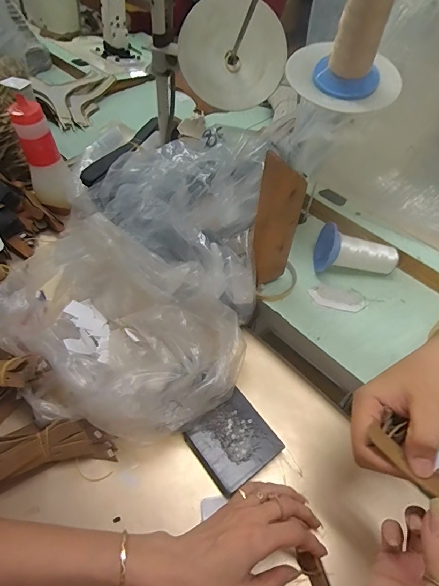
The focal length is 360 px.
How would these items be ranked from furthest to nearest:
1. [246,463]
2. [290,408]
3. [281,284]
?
[281,284] > [290,408] > [246,463]

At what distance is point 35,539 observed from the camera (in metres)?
0.310

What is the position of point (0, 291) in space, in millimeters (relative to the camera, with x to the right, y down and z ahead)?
(-260, -2, 430)

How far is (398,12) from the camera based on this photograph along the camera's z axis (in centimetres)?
43.4

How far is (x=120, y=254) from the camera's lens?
425 mm

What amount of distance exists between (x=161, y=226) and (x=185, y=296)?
0.093 meters

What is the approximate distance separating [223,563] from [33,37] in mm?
1071

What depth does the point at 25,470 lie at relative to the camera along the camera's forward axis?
37.7 cm

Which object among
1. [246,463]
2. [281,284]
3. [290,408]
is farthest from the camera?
[281,284]

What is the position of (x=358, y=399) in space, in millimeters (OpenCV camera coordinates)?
(118, 91, 307)

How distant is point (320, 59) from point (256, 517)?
0.476 meters

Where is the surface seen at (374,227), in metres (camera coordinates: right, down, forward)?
(0.241, -0.102, 0.561)

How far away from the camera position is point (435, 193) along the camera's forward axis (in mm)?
507

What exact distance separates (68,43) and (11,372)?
90.1cm

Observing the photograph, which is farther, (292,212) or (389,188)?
(389,188)

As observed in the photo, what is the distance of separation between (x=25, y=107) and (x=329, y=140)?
1.474 feet

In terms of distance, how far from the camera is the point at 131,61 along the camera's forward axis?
2.884ft

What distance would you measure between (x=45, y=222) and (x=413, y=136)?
0.580 meters

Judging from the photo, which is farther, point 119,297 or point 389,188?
point 389,188

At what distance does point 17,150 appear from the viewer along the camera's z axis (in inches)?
24.99

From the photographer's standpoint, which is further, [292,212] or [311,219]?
[311,219]

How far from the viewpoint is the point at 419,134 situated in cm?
51.2

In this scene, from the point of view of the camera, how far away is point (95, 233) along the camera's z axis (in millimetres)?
442
